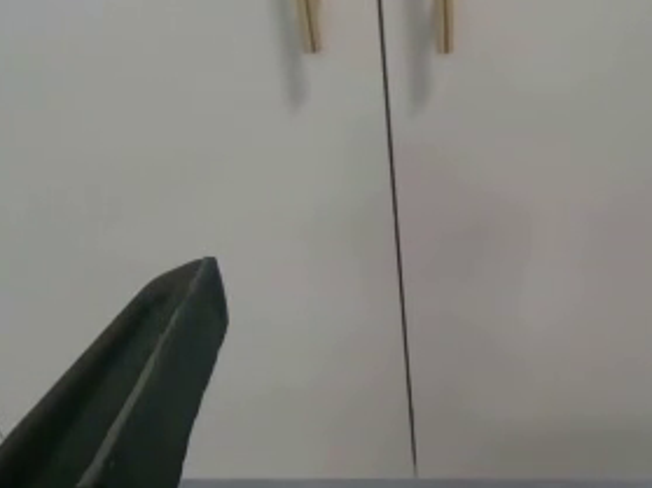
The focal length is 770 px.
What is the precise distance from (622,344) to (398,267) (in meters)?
0.20

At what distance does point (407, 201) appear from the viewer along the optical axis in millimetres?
552

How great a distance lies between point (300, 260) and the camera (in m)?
0.59

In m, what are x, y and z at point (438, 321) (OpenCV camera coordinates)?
(0.090, 0.062, 0.612)

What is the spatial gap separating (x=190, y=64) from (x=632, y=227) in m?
0.32

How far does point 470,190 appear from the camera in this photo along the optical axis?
540 millimetres

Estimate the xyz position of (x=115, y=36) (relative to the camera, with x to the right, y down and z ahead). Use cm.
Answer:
(-12.7, -12.7, 51.2)

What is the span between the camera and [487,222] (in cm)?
55.4

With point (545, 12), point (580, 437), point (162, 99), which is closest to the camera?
point (545, 12)

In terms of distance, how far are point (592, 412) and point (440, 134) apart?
30.7 cm

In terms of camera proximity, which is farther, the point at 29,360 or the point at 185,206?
the point at 29,360

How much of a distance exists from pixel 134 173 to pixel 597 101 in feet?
1.05

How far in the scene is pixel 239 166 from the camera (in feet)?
1.82

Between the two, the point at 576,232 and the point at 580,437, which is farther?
the point at 580,437

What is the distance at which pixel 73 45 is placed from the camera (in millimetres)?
520

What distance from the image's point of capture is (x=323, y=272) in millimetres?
597

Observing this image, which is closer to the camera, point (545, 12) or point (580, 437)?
point (545, 12)

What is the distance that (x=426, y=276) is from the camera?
0.59 meters

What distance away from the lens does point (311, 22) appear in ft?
1.52

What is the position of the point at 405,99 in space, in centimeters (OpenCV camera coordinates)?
(5.3, -9.4, 50.9)

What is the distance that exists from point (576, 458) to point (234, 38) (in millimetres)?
479

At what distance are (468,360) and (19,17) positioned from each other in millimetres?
401

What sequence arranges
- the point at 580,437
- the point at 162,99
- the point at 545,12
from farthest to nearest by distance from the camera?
the point at 580,437, the point at 162,99, the point at 545,12
